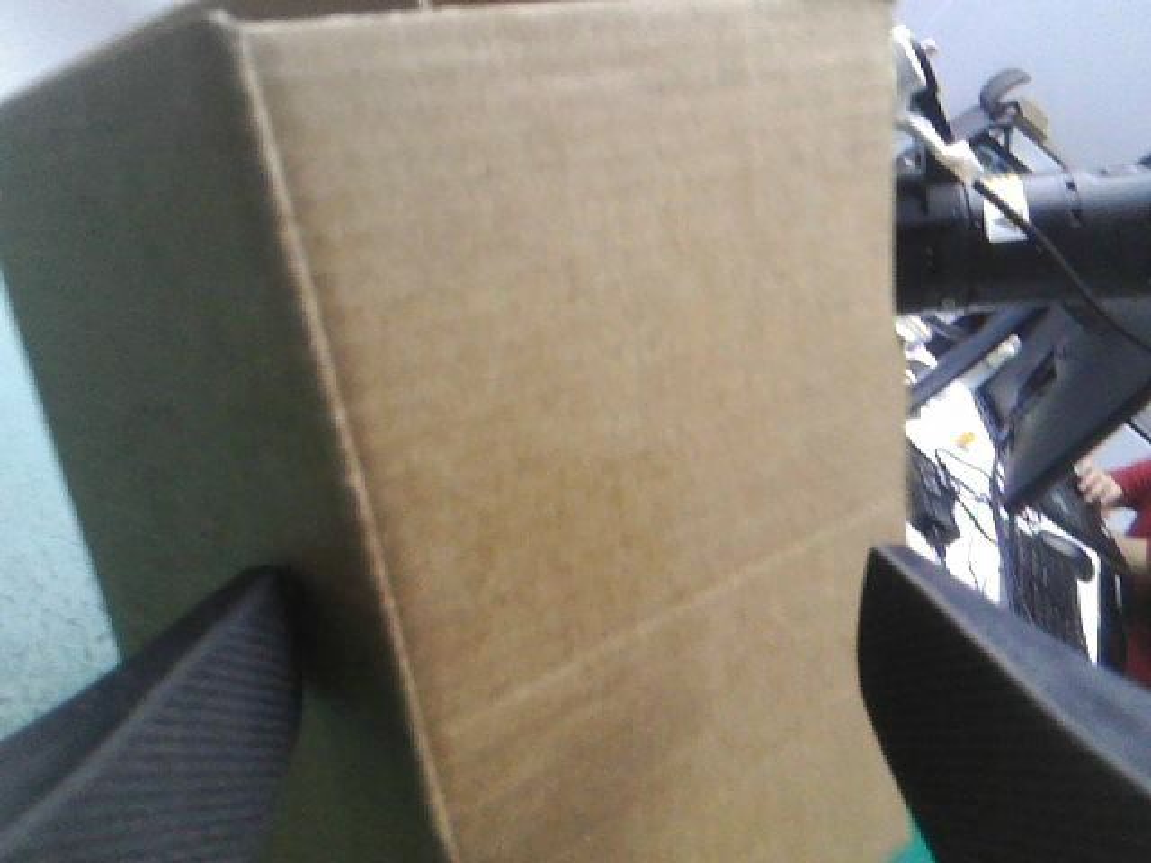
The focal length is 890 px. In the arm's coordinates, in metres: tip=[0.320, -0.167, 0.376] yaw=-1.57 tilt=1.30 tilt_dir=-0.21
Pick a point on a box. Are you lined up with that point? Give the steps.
Box: at (477, 315)
Going straight down, the gripper lands at: (551, 644)
Offset right in the picture: about -0.032 m
Offset up in the picture: about 0.019 m
Picture right, in the arm's axes = (cos(yaw), sin(yaw)) = (cos(-1.57), sin(-1.57)) = (0.001, -1.000)
Picture up, in the arm's axes = (-sin(yaw), cos(yaw)) = (1.000, 0.001)
Move = offset right * picture right + offset up * picture up = -0.032 * (0.001, -1.000) + 0.019 * (1.000, 0.001) = (0.019, 0.032) m
New position = tip + move = (0.320, -0.167) + (0.019, 0.032) = (0.339, -0.135) m
Length of the move = sqrt(0.019^2 + 0.032^2) = 0.037 m
Lined up (within 0.02 m)? 0.037 >= 0.02, so no
